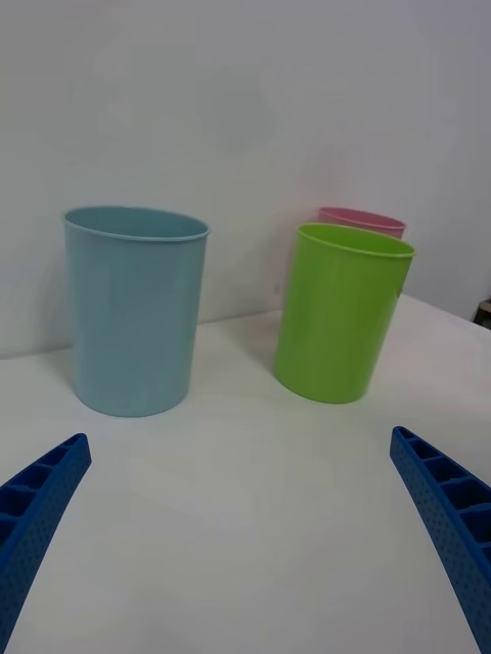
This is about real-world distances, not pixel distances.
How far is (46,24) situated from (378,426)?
62.1cm

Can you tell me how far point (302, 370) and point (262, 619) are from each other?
0.33 metres

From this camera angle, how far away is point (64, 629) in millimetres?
272

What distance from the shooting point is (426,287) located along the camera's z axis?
3.830ft

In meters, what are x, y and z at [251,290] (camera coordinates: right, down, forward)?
(0.014, -0.076, 0.791)

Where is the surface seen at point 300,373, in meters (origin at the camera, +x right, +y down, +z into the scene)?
(0.081, 0.064, 0.577)

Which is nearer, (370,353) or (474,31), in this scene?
(370,353)

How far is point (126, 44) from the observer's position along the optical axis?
488mm

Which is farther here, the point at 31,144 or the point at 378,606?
the point at 31,144

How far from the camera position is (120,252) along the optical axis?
395 mm

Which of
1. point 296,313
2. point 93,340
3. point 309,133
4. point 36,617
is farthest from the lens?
point 309,133

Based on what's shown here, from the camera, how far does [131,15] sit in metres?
0.48

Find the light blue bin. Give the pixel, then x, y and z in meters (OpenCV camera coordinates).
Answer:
[133,312], at (-0.118, -0.018, 0.429)

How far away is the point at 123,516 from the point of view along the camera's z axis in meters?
0.36

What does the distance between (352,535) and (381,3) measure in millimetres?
824

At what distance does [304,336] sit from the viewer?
1.823ft

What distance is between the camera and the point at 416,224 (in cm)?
102.3

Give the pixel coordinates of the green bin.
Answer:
(342,312)

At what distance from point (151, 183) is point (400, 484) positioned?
0.51 metres
